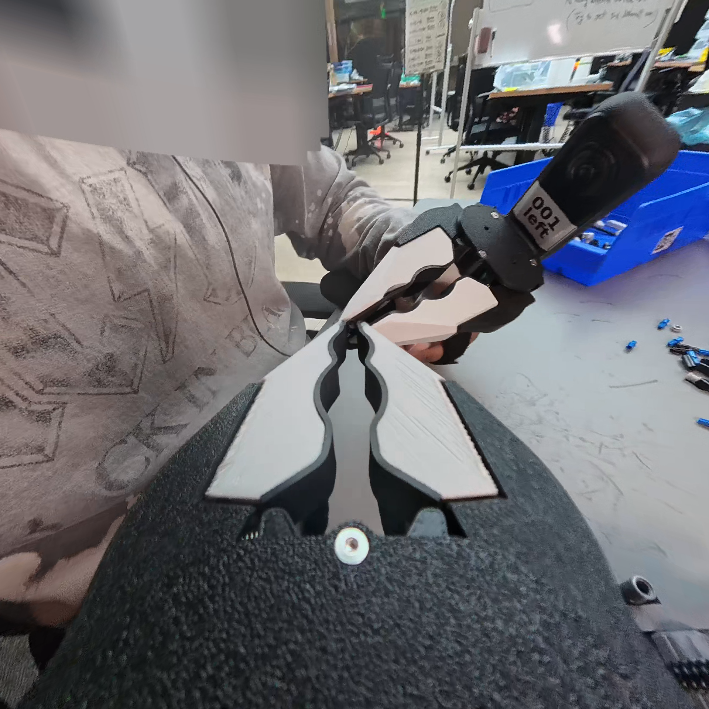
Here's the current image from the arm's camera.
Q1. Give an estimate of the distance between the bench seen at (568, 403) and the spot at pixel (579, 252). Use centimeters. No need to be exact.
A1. From the bench seen at (568, 403) to the spot at pixel (579, 252) it is 22 centimeters.

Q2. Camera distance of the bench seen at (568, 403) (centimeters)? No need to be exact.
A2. In this image, the depth of the bench seen at (568, 403) is roughly 26 centimeters.

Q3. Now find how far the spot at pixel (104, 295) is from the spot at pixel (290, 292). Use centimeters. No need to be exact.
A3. The real-world distance between the spot at pixel (290, 292) and the spot at pixel (104, 295) is approximately 39 centimeters.

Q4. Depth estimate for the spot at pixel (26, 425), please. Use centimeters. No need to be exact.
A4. The distance from the camera to the spot at pixel (26, 425) comes out to 15 centimeters.

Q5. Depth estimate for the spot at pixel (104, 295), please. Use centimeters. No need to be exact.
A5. From the lens, the spot at pixel (104, 295) is about 17 centimeters away.

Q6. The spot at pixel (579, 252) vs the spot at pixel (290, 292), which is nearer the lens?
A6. Looking at the spot at pixel (579, 252) and the spot at pixel (290, 292), what sits nearer the lens is the spot at pixel (579, 252).

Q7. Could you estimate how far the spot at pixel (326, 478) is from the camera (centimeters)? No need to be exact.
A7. Looking through the camera, the spot at pixel (326, 478) is about 7 centimeters away.

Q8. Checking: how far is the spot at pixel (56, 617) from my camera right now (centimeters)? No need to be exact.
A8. The range from the camera to the spot at pixel (56, 617) is 20 centimeters.

